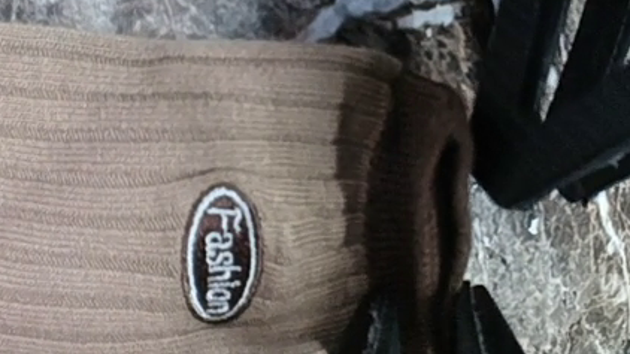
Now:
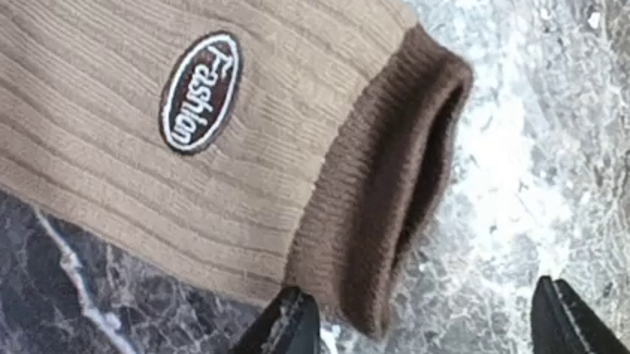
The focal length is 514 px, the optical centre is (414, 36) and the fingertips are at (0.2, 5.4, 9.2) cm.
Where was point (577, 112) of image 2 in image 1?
[523, 316]
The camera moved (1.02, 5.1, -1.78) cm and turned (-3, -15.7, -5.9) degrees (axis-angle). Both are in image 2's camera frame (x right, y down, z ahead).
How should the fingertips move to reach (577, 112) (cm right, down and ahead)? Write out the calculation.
Match in image 1: (523, 316)
Lens distortion: too large to triangulate
Depth: about 12.8 cm
Right of the camera: about 4.2 cm
Down from the camera: about 2.0 cm
From the fingertips = (right, down, depth) - fingertips = (4.2, 2.0, 12.8) - (0.2, 5.4, 9.2) = (4.0, -3.4, 3.6) cm
Is that point where the fingertips would close? no
